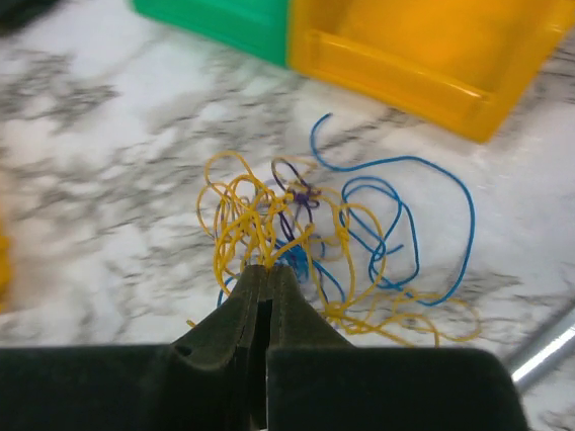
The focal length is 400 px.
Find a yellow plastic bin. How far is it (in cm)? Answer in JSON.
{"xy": [449, 50], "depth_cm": 23.4}
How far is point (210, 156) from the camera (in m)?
0.282
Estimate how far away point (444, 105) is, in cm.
20.4
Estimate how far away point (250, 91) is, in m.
0.272
